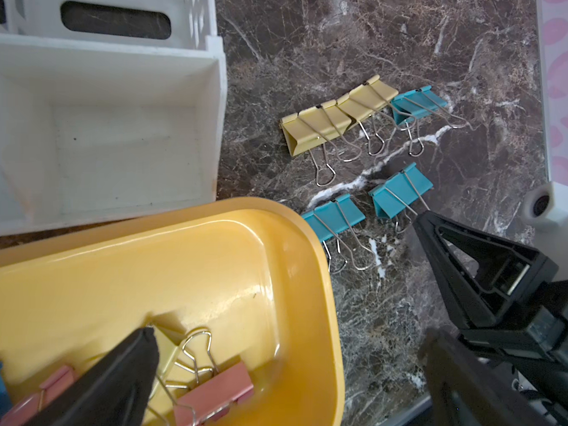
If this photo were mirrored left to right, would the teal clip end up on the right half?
No.

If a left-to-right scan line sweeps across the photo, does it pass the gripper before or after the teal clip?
Before.

